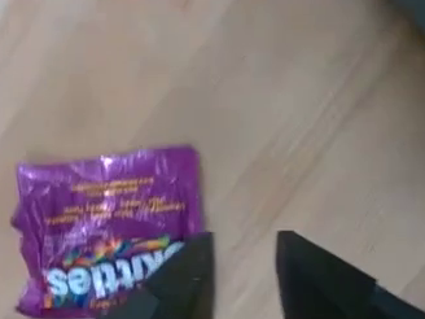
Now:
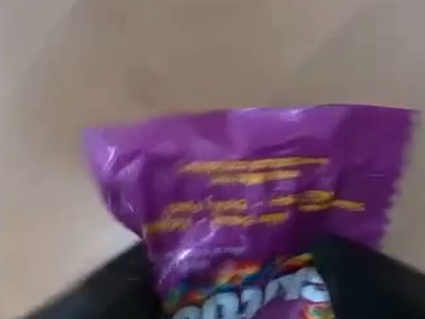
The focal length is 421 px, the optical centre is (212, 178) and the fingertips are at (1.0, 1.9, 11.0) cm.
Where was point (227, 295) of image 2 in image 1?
[106, 264]
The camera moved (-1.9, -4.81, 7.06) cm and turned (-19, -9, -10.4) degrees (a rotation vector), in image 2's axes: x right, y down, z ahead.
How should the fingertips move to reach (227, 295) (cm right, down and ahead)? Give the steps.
Same point in image 1: (106, 264)
Lens distortion: small
Corrected for the turn = (106, 264) rotated by (19, 9, 10.4) degrees = (174, 109)
Parallax in y = 109 − 295 = -186 px
Pixels from centre = 109 − 178 = -69 px
Depth = (focal length × move down − pixels from centre × move ahead) / parallax = (421 × (-4.81) − (-69) × 7.06) / (-186) = (-2025.01 − (-487.14)) / (-186) = -1537.87 / (-186) = 8.3 cm
Right of the camera = (x − centre x) × depth / focal length = (227 − 212) × 8.3 / 421 = 0.3 cm
Down from the camera = (y − centre y) × depth / focal length = (295 − 178) × 8.3 / 421 = 2.3 cm
Offset = (right, down, depth) − fingertips = (0.3, 2.3, 8.3) − (1.0, 1.9, 11.0) = (-0.7, 0.4, -2.7) cm
If I closed now, would that point be between the fingertips? maybe
